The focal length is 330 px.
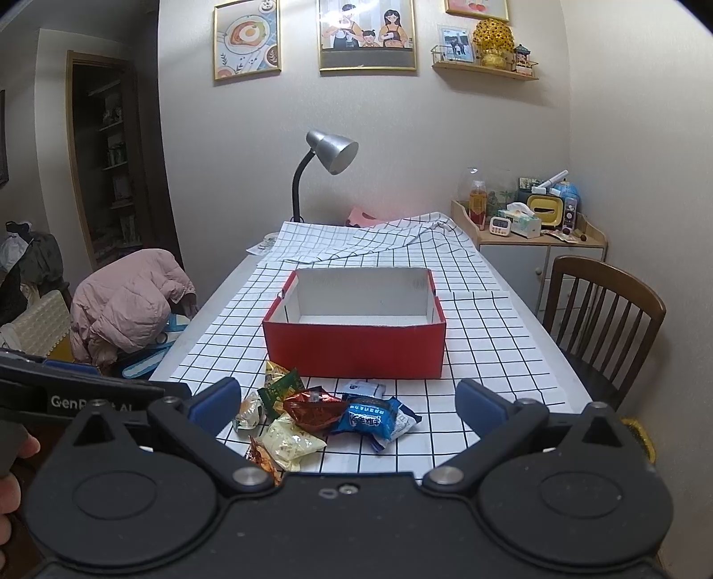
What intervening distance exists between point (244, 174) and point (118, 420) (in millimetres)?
1401

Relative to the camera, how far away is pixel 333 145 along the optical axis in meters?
0.984

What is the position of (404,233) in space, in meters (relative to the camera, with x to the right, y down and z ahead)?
(0.190, -0.245, 1.132)

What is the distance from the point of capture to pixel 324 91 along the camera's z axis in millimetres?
1126

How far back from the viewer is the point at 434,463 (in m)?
0.375

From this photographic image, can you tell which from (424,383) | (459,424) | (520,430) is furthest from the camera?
(424,383)

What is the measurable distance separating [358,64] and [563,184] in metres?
0.994

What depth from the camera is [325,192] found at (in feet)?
4.364

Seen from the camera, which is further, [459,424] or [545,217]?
[545,217]

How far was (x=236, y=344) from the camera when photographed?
0.633 metres

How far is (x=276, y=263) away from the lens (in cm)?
97.9

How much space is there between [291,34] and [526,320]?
52.51 inches

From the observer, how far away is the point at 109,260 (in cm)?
280.1

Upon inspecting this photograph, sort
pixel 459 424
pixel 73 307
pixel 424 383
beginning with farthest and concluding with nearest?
pixel 73 307 > pixel 424 383 > pixel 459 424

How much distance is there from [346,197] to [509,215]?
659 mm

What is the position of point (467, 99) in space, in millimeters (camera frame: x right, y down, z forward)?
(483, -840, 1117)

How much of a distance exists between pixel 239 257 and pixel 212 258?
14.5 cm

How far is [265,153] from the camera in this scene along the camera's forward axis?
4.089 feet

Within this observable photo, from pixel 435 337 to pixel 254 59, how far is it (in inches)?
50.75

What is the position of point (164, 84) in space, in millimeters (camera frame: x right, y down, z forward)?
(-832, -979, 1071)

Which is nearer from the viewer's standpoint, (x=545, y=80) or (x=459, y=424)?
(x=459, y=424)

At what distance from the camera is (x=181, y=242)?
142.9 centimetres

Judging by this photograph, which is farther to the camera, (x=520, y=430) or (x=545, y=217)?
(x=545, y=217)
